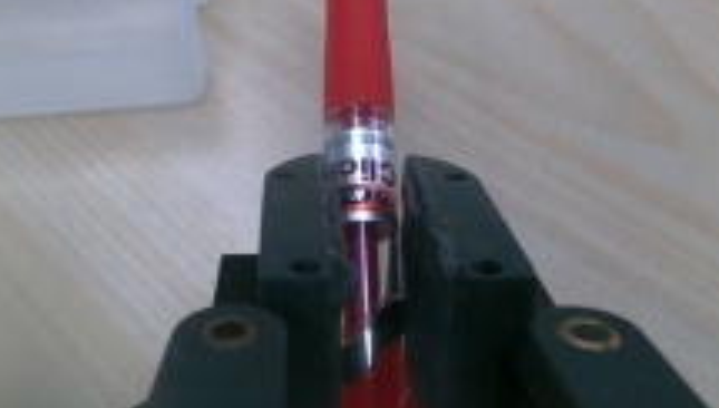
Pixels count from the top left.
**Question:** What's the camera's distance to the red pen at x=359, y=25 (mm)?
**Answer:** 124 millimeters.

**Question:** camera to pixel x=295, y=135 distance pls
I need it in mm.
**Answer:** 155 millimeters.

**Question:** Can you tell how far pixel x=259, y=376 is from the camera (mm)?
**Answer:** 64 millimeters.

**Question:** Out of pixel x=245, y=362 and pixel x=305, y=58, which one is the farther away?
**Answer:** Pixel x=305, y=58.

